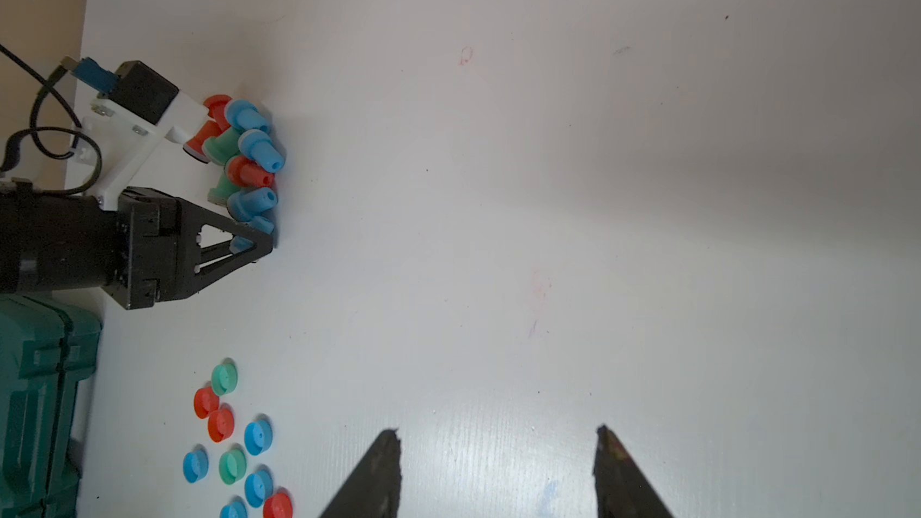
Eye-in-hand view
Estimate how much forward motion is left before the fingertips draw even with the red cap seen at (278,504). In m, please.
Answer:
0.121
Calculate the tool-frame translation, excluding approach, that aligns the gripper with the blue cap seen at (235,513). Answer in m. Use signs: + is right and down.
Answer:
[-0.234, 0.254]
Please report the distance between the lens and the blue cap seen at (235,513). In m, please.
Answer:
0.324
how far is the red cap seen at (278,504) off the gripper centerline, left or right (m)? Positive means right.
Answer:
-0.185
